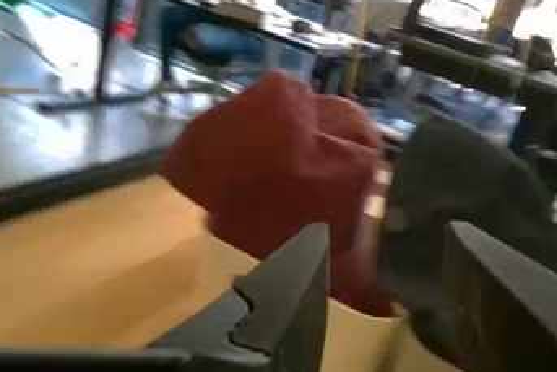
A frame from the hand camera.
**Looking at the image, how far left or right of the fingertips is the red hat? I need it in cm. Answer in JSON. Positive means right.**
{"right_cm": -4.6}

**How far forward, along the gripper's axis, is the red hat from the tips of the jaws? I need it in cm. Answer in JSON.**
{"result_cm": 20.1}

